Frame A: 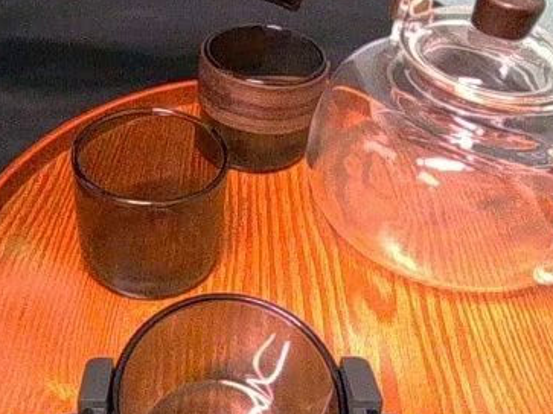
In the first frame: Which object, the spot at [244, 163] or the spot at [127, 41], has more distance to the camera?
The spot at [127, 41].

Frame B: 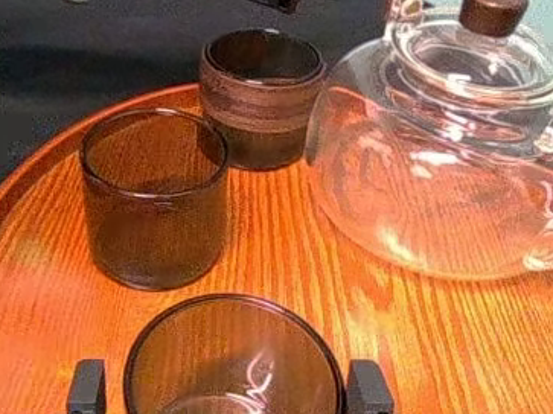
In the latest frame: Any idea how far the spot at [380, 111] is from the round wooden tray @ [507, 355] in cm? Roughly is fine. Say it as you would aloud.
Twelve centimetres.

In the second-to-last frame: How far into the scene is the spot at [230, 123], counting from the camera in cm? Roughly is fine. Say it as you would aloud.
Thirty-two centimetres.

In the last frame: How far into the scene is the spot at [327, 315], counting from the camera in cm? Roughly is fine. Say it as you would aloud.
Twenty-eight centimetres.

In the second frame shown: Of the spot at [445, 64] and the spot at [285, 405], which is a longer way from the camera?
The spot at [445, 64].

